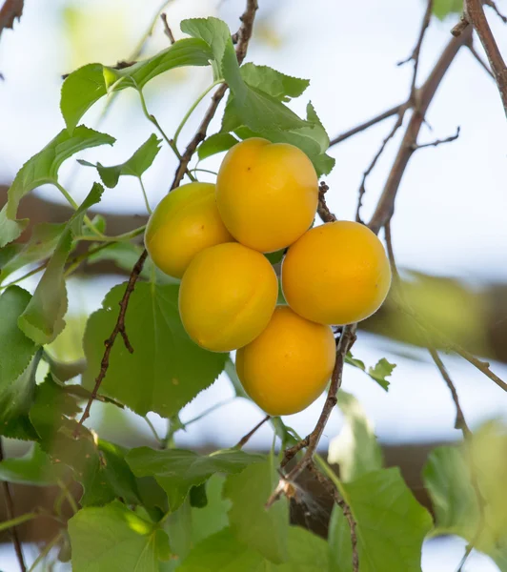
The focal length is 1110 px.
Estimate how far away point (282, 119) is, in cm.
43.9
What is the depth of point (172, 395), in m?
0.546
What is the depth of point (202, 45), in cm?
45.7
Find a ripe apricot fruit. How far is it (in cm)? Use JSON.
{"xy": [267, 194], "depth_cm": 43.5}
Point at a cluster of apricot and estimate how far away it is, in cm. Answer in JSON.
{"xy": [250, 280], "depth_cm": 43.8}
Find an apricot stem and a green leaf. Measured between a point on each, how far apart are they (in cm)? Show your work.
Apricot stem: pixel (192, 109), depth: about 48.9 cm
Green leaf: pixel (52, 282), depth: about 46.2 cm
Offset across the image: about 9.5 cm
Depth offset = 48.9 - 46.2 = 2.7 cm
Distance = sqrt(offset across the image^2 + depth offset^2) = sqrt(9.5^2 + 2.7^2) = 9.9 cm
